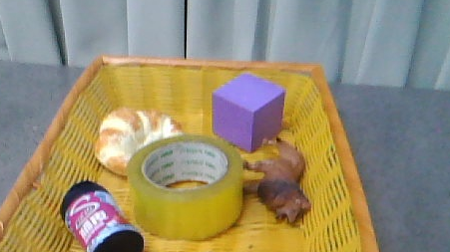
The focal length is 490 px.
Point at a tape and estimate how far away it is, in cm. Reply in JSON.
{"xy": [198, 212], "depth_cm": 42.8}
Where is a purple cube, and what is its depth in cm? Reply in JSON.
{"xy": [248, 103], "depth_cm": 53.0}
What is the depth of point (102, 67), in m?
0.60
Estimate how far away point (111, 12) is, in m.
0.74
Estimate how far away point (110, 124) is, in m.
0.53
